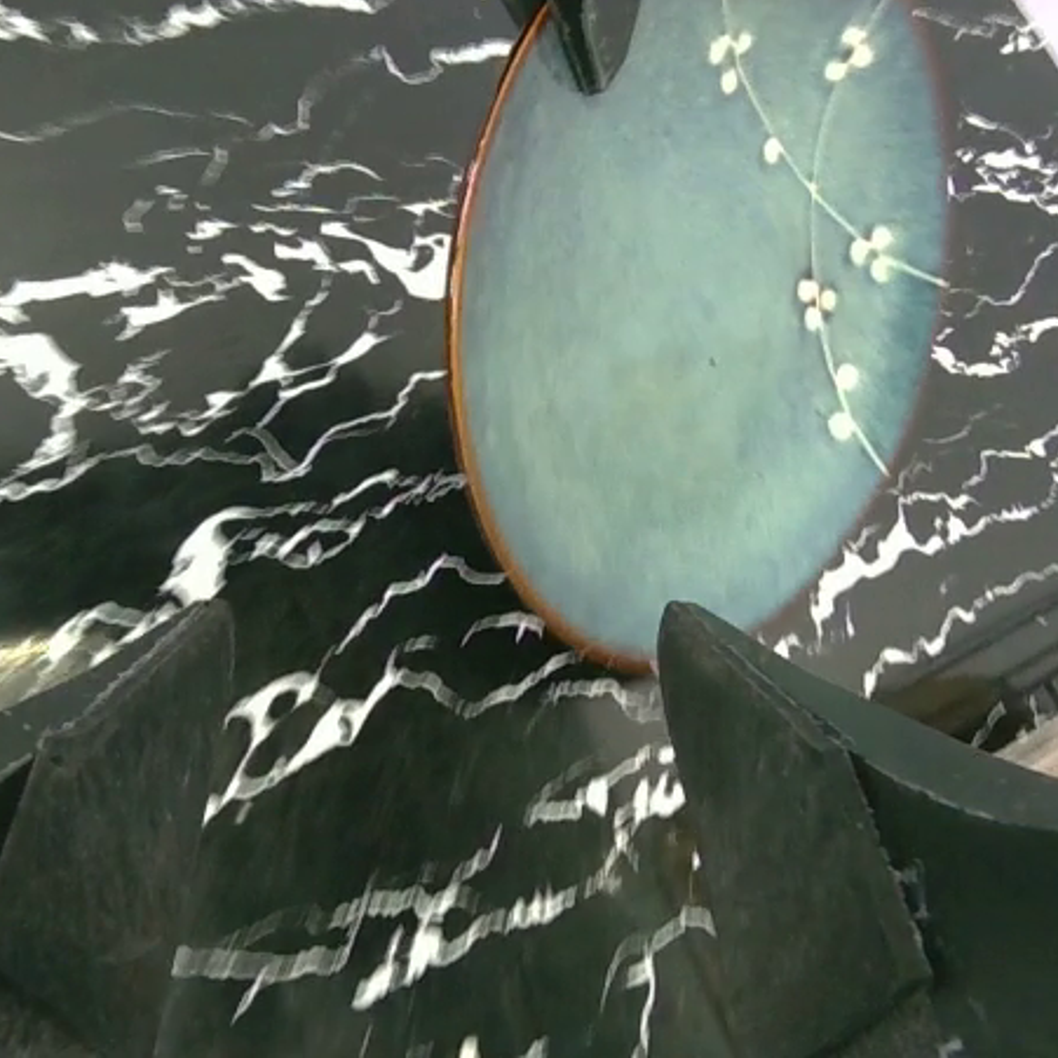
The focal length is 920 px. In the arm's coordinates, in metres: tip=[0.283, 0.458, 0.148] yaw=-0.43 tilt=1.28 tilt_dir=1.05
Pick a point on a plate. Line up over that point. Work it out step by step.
Plate: at (702, 331)
Going straight down, the gripper lands at: (311, 742)
Offset right in the picture ≈ 0.084 m
Offset up in the picture ≈ 0.097 m
Picture right, in the arm's axes = (cos(yaw), sin(yaw)) = (cos(-0.43), sin(-0.43)) = (0.909, -0.417)
Picture up, in the arm's axes = (-sin(yaw), cos(yaw)) = (0.417, 0.909)
Move = offset right × picture right + offset up × picture up = 0.084 × (0.909, -0.417) + 0.097 × (0.417, 0.909) = (0.117, 0.053) m
Goal = tip + move = (0.283, 0.458) + (0.117, 0.053) = (0.400, 0.511) m
Distance to move = √(0.117² + 0.053²) = 0.128 m
Lined up to begin with (within 0.02 m)? 0.128 ≥ 0.02, so no
